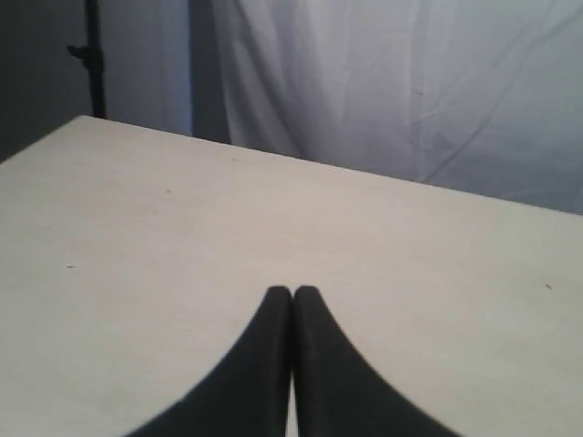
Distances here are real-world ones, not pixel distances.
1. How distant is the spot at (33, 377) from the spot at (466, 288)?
39.2 centimetres or so.
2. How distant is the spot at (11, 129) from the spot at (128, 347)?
84.3 centimetres or so.
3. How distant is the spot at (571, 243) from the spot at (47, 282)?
58.9 centimetres or so.
